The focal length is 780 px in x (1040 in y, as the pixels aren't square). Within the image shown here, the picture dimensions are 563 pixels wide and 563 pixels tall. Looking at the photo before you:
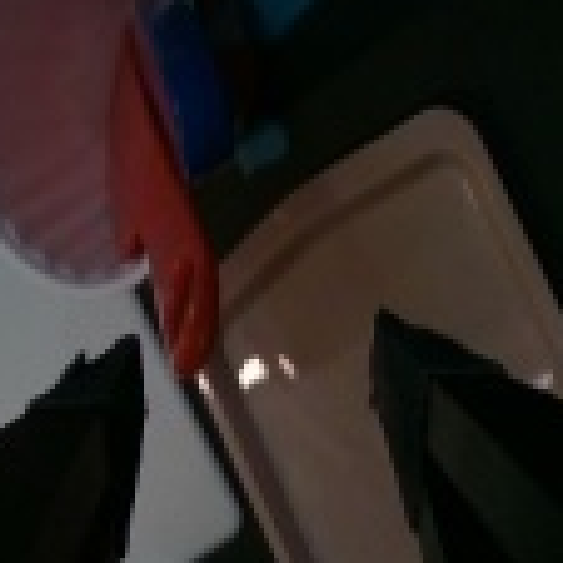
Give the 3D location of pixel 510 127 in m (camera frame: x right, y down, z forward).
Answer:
(0.089, -0.045, 0.311)

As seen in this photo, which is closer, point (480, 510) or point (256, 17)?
point (480, 510)

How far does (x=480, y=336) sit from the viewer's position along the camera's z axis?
0.326m

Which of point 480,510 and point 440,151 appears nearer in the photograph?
point 480,510

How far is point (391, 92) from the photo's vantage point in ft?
1.054

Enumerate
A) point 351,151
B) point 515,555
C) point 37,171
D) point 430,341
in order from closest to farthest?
point 515,555 < point 430,341 < point 37,171 < point 351,151

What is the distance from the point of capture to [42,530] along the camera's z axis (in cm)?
8.6

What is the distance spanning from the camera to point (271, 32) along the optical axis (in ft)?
1.086

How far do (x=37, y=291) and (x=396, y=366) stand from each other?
291mm

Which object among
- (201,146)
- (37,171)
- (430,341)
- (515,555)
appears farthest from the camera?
(37,171)

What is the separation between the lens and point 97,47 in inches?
12.38

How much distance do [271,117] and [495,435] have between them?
0.250 meters

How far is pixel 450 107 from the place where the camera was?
0.316 meters

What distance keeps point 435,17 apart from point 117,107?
0.423ft

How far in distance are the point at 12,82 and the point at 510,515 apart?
9.31 inches

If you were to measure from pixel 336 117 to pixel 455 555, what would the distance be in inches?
8.91

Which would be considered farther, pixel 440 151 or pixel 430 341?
pixel 440 151

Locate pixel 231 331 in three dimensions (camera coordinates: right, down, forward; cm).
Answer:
(-2.3, 1.7, 35.8)

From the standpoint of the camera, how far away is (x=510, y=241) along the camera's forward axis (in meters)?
0.312

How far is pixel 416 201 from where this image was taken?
0.324 metres

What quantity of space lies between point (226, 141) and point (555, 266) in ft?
0.573

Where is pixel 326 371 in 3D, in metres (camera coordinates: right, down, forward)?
(0.019, 0.030, 0.348)

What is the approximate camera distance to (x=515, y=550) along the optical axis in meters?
0.093
